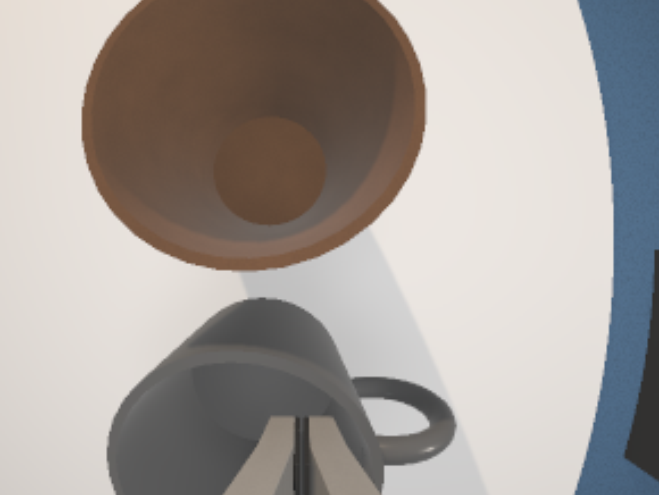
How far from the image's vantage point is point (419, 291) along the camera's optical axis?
0.644 ft

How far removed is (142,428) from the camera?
0.356 feet

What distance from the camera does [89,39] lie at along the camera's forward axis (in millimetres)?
179

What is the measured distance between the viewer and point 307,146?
187mm

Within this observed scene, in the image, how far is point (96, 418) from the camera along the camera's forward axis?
179mm

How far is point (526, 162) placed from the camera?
0.665 feet

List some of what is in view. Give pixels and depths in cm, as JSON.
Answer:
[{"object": "mug", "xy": [232, 414], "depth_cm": 18.3}, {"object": "cup", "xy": [253, 114], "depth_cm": 17.9}]

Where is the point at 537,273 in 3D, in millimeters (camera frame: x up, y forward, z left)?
(-12, 204, -119)

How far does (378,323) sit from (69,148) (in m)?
0.192

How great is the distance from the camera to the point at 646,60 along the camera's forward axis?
115.1 centimetres

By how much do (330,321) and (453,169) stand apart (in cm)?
10.2

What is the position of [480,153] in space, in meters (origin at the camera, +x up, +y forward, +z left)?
(0.052, 0.200, -0.082)

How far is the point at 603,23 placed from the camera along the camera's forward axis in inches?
44.39
